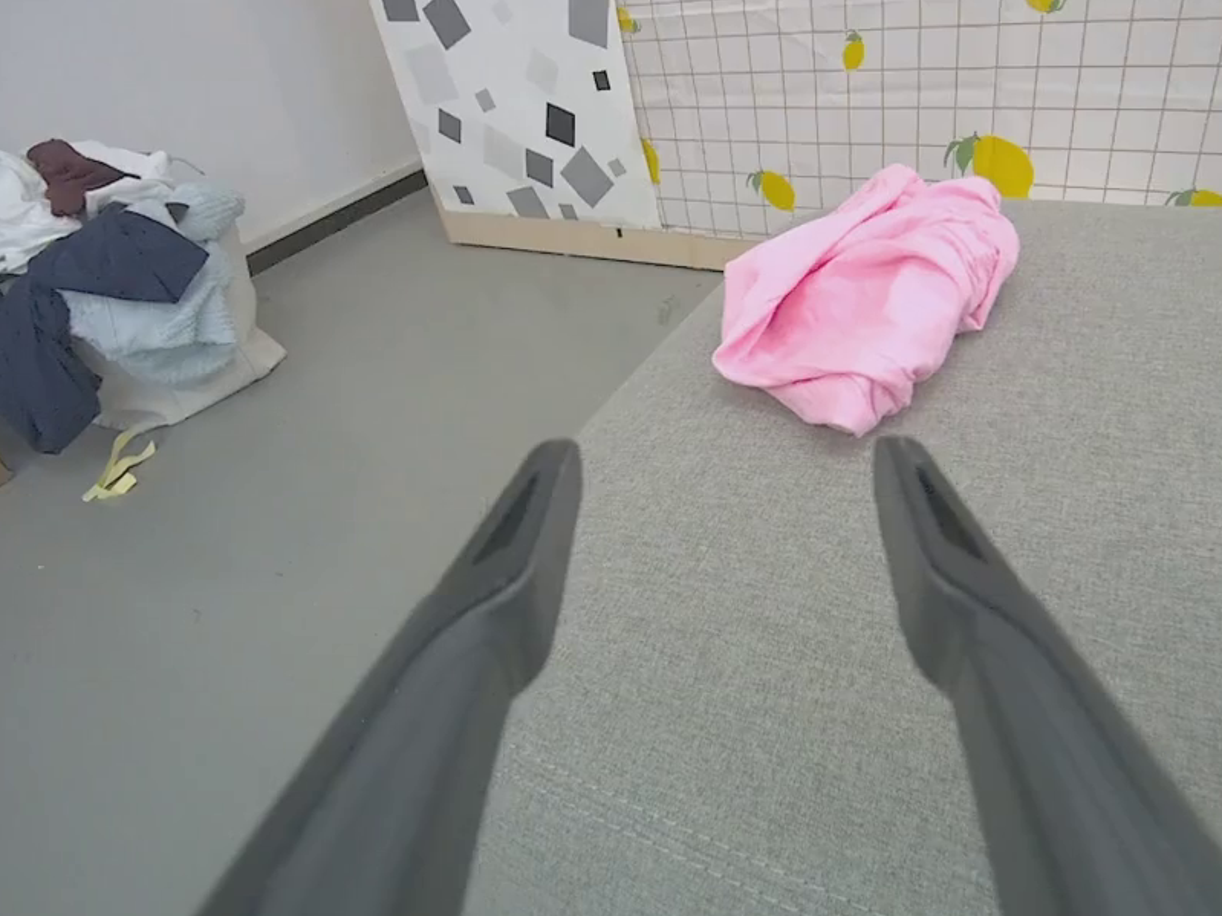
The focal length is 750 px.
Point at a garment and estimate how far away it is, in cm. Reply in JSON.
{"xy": [858, 292], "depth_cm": 38.9}
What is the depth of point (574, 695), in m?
0.285
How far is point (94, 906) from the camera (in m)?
0.602
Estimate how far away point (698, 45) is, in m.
1.096
